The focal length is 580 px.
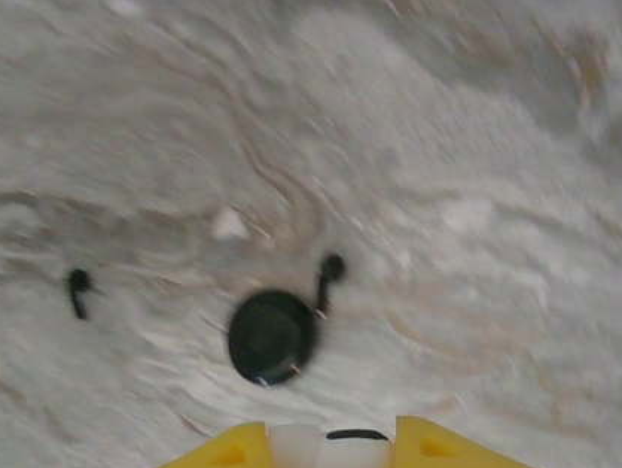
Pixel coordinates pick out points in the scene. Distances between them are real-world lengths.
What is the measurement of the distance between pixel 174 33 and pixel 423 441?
342 mm

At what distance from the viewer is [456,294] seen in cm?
27.2

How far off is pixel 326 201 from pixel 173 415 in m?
0.148

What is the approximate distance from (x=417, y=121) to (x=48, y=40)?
285 millimetres

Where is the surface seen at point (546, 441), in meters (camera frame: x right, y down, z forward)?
(0.102, 0.090, 0.247)

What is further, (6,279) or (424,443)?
(6,279)

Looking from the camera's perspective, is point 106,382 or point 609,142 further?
point 106,382

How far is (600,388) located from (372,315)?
0.106m

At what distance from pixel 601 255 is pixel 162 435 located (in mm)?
248

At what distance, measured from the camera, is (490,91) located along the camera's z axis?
0.279 m

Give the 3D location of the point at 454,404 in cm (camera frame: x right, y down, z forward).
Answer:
(6.6, 7.8, 26.5)

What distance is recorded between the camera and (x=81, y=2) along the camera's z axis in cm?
41.1

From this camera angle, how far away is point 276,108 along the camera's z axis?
1.080 feet

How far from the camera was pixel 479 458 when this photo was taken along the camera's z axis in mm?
77

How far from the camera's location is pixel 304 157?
1.041ft

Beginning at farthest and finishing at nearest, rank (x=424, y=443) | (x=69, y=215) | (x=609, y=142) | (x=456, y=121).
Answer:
(x=69, y=215) > (x=456, y=121) > (x=609, y=142) > (x=424, y=443)

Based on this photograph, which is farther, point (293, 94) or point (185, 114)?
point (185, 114)

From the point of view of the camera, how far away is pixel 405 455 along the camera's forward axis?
0.079 m

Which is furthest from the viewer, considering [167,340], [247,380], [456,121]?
[167,340]

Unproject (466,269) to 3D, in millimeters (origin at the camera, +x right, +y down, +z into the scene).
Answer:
(73, 16, 272)

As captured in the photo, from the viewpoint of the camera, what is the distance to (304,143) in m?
0.318

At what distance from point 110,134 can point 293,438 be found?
331 mm

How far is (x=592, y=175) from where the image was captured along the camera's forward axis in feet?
0.834
